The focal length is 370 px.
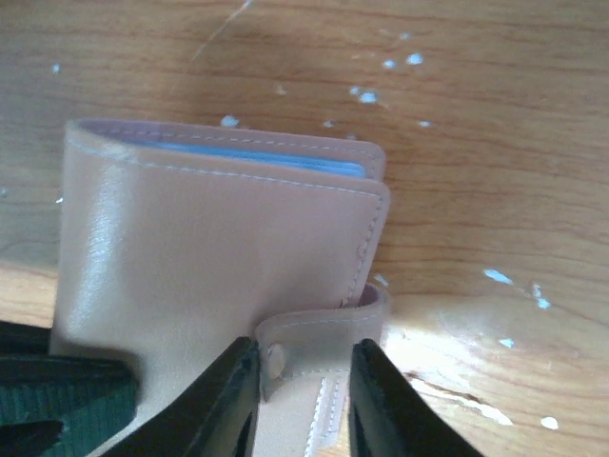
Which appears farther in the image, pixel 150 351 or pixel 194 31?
pixel 194 31

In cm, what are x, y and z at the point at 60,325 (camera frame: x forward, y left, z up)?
(8.3, 5.5, -2.2)

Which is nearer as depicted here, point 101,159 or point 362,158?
point 101,159

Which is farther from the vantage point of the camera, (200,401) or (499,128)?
(499,128)

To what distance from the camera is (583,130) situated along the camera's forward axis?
0.306 ft

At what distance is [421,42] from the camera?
0.096 meters

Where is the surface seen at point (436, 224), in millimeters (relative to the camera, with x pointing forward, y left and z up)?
(107, -38, 1)

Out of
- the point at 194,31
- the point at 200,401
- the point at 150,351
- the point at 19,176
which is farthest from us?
the point at 19,176

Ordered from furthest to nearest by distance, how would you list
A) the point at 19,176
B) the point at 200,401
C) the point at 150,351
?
the point at 19,176, the point at 150,351, the point at 200,401

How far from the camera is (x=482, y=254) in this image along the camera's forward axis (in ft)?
0.347

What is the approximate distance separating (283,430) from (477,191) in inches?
3.27

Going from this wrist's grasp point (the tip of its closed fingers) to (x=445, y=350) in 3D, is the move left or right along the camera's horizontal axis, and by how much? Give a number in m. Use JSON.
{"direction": "right", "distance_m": 0.042}

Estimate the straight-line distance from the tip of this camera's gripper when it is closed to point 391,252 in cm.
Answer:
3.8

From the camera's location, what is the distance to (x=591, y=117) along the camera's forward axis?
9.2 centimetres

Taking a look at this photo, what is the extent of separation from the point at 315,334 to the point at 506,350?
0.209 ft

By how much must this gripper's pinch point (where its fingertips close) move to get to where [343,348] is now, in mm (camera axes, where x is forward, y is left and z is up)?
(-5, -8, 3)

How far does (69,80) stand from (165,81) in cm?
3.5

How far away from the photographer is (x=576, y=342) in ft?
0.347

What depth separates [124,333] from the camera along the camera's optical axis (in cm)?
8.5

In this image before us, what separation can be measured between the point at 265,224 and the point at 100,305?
0.040 metres

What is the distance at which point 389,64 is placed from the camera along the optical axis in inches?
3.91

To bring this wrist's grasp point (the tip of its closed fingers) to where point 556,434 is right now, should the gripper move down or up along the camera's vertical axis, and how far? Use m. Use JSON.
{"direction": "down", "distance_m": 0.032}

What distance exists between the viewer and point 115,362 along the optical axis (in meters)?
0.086

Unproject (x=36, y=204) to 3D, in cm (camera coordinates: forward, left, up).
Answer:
(13.6, 9.9, 0.8)

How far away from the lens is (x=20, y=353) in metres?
0.083

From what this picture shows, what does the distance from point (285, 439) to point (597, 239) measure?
9.9 cm

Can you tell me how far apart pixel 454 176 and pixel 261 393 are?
0.077 metres
